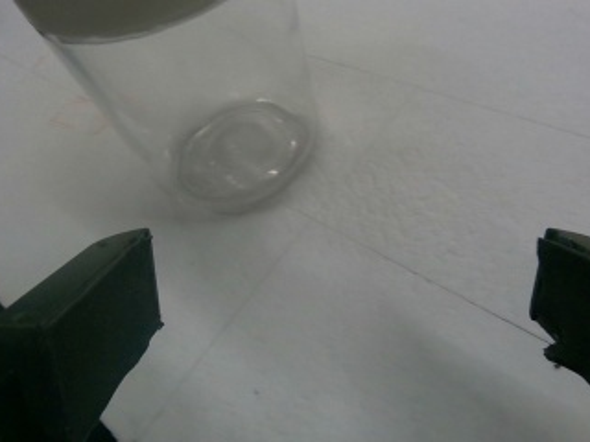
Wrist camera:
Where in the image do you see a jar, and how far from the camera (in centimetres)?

(211, 118), 22.3 cm

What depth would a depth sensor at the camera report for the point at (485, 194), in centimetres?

16.2

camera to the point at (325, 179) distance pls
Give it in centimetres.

18.4

